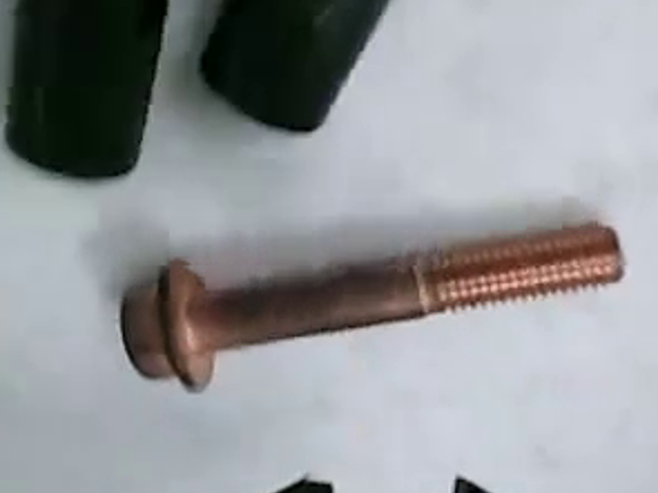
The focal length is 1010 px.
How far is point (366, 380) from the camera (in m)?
0.169
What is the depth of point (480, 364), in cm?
16.4
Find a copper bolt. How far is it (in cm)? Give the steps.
Pixel: (177, 322)
Edge pixels: (126, 340), (562, 227)
Apparent span = √((562 − 126)² + (340 − 227)²) = 450 px
Actual span ≈ 6.8 cm
Depth = focal length × actual span / apparent span = 1010 × 6.8 / 450 = 15.3 cm
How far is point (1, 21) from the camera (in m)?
0.137
